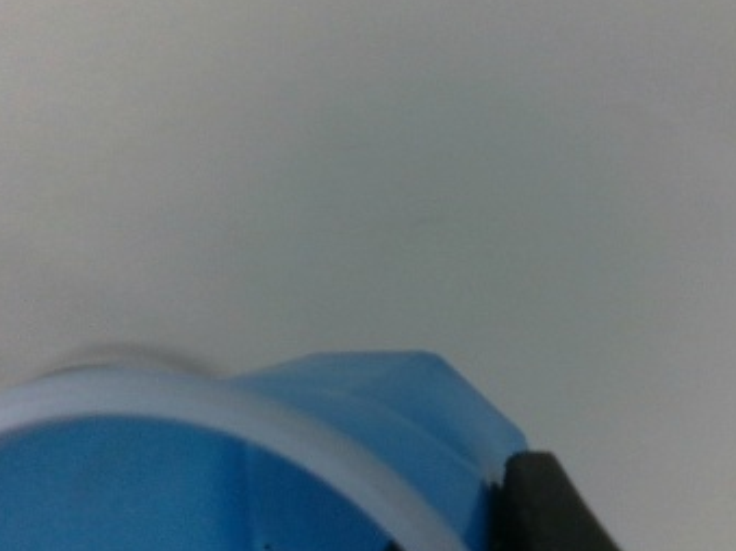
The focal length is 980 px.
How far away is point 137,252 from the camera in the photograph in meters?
0.297

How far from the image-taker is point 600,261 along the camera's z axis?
0.282 m

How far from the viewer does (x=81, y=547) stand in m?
0.178

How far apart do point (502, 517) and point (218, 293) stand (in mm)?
190

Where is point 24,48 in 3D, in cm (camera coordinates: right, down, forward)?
(-10.4, -6.9, 30.6)

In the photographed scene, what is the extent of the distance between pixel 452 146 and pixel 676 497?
0.394 ft

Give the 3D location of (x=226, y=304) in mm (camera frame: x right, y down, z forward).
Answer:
(-42, 9, 293)

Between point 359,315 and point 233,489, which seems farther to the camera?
point 359,315

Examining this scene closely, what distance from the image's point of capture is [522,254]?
0.935 feet

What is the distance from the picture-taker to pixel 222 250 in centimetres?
29.4

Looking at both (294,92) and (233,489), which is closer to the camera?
(233,489)

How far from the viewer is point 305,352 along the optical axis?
11.39 inches

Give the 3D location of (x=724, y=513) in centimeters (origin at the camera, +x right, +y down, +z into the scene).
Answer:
(10.0, 6.7, 27.2)

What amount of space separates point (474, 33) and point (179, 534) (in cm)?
17.2

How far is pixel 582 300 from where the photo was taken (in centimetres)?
28.2

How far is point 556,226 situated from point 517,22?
6.2 cm

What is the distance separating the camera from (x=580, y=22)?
28.8 centimetres

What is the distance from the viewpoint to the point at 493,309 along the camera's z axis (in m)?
0.285

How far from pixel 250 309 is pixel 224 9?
0.091 metres

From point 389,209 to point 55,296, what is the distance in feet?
0.338

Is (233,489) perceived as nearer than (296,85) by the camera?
Yes
